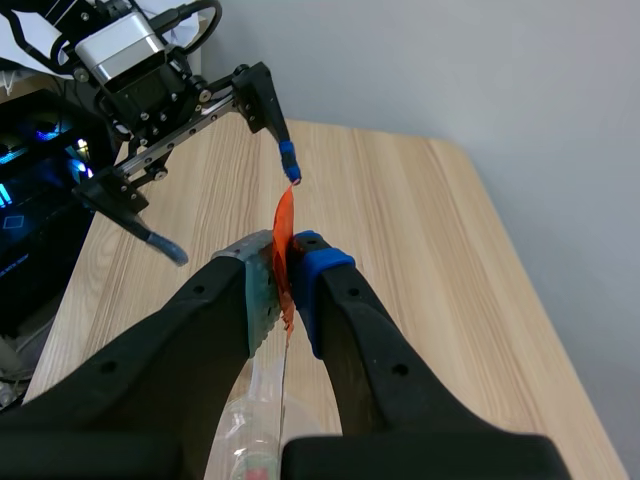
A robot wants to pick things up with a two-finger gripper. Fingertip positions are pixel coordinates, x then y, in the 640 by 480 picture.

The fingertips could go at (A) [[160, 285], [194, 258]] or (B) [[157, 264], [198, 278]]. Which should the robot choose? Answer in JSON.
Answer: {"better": "A", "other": "finger_hits_object"}

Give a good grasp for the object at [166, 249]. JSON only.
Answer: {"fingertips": [[123, 273], [172, 234]]}

